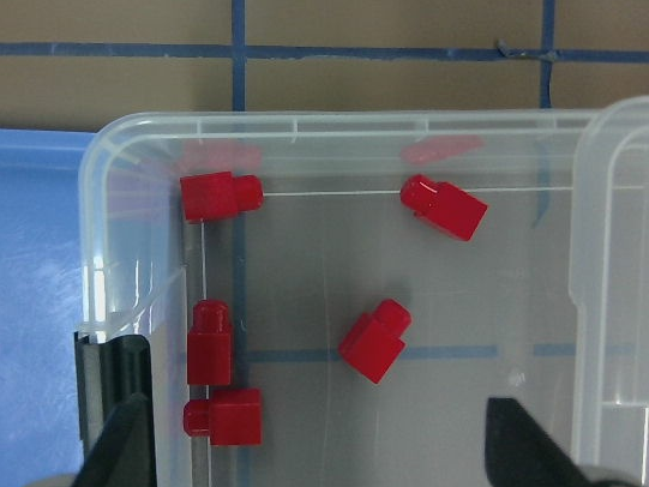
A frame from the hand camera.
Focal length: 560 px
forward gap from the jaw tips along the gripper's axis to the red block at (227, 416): 21.9 centimetres.
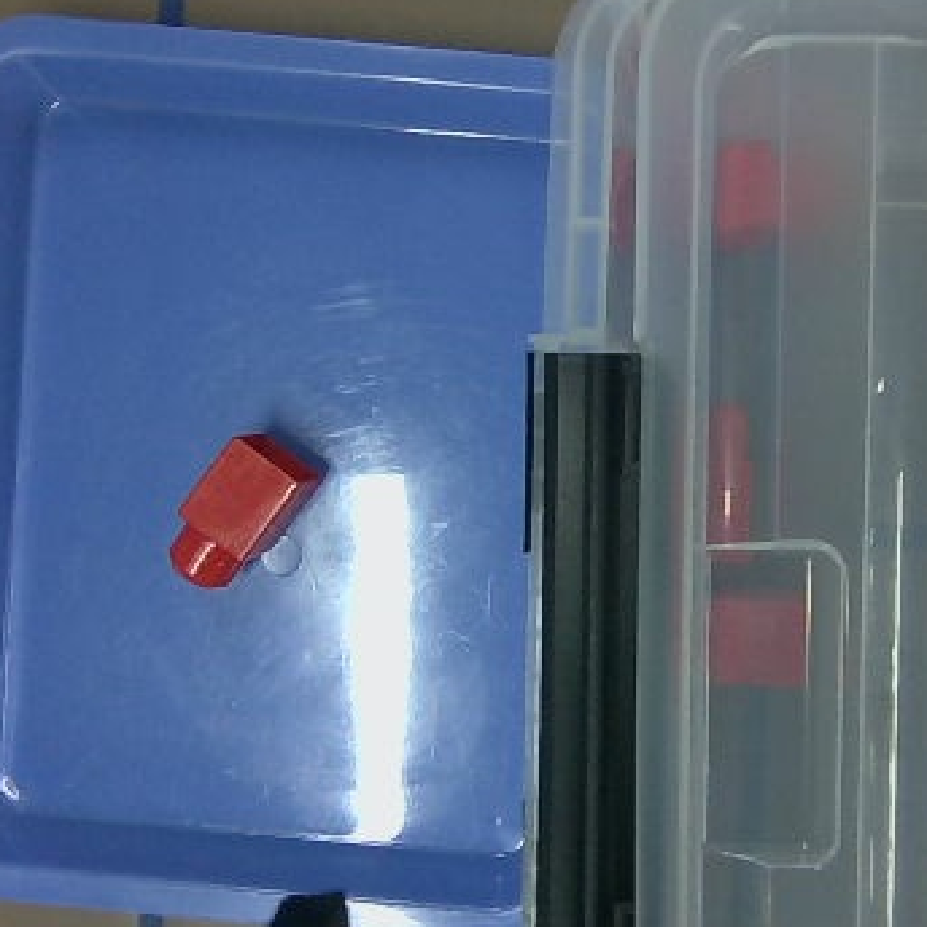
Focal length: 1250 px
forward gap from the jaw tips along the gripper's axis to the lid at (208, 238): 33.2 centimetres.
